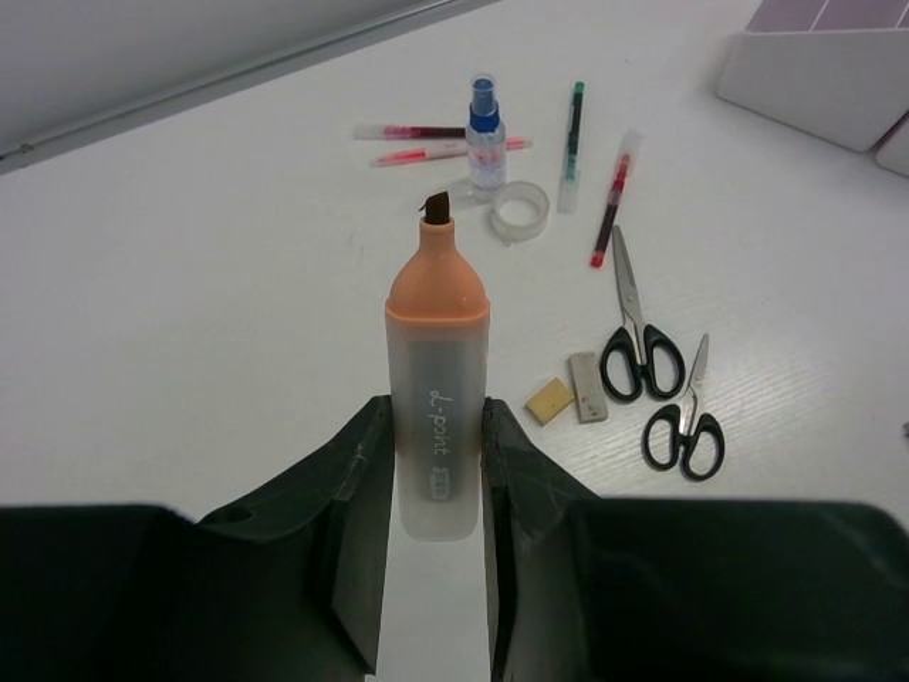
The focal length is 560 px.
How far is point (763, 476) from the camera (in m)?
0.405
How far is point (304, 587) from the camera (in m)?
0.062
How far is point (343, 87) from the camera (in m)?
0.562
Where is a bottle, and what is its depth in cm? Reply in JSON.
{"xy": [436, 306], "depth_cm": 12.0}
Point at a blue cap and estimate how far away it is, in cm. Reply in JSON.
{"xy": [485, 107], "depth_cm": 40.1}
